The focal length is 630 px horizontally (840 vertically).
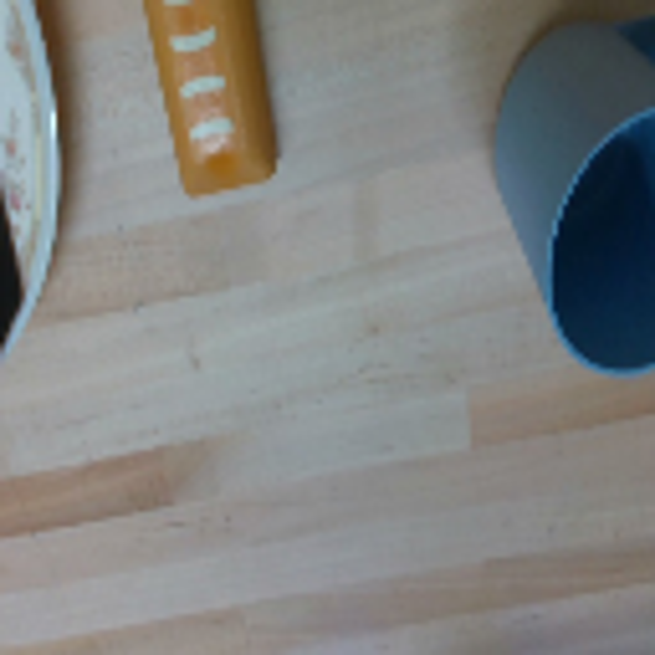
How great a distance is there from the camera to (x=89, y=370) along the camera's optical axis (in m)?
0.36

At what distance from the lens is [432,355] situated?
1.173ft

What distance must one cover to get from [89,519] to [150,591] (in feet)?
0.18

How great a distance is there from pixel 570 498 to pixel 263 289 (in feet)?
0.69

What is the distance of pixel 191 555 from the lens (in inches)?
15.84

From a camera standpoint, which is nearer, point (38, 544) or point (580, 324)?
point (580, 324)

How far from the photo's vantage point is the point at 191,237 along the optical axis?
0.33 metres

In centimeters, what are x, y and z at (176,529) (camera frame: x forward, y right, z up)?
(39.5, -9.4, -9.5)

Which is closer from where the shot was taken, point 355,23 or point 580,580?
point 355,23

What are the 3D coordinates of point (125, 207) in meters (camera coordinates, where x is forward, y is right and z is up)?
(0.325, -0.104, 0.046)

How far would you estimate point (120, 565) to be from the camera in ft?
1.33

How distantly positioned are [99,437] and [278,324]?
119 mm

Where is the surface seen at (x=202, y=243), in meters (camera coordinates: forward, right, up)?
(0.333, -0.066, 0.033)

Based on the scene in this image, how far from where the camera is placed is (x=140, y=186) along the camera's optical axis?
32.2 cm

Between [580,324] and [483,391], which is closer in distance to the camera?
[580,324]

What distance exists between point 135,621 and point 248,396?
0.498 feet

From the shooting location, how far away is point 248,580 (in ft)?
1.35

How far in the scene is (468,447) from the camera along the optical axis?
1.240 ft

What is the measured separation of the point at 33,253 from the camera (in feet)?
1.05

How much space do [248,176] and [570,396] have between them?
20.7 centimetres

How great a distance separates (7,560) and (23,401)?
92mm
